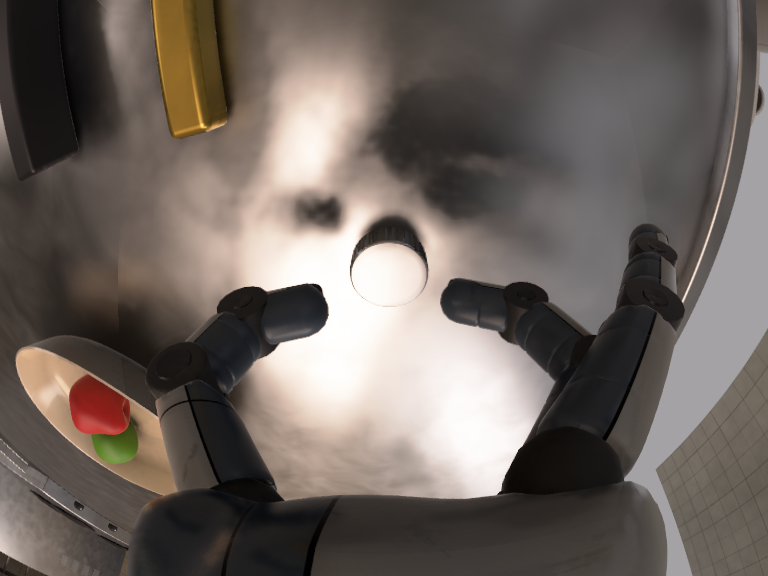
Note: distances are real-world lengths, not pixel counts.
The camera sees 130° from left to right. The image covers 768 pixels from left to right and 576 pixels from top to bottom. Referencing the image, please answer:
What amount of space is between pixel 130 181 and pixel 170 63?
7.1 cm

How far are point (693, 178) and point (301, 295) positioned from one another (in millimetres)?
204

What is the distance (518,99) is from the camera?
0.367 feet

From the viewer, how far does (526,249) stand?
0.494 feet

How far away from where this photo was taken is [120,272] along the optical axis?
15.9 centimetres

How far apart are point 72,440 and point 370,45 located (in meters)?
0.42

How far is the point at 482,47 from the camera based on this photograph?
0.10 metres

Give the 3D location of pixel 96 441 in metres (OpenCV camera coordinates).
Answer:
(-0.260, 0.139, 0.205)

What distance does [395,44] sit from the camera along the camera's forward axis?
10.2 centimetres

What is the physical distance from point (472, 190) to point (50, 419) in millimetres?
406

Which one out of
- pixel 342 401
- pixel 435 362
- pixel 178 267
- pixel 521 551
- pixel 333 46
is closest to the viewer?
pixel 521 551

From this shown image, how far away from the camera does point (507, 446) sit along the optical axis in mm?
258

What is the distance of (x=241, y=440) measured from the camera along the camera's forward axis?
0.07 metres

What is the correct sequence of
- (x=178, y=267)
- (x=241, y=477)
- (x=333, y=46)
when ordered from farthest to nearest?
(x=178, y=267) > (x=333, y=46) > (x=241, y=477)

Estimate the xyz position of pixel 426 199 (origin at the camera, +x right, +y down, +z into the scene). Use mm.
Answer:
(18, -37, 138)

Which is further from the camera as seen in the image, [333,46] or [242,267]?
[242,267]

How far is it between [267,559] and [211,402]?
60 mm

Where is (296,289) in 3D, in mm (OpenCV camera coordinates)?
(-31, 1, 116)

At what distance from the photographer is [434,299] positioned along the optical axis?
0.550 ft

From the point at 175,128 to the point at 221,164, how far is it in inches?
1.18

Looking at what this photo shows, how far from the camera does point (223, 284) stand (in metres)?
0.16

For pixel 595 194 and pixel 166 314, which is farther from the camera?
pixel 166 314
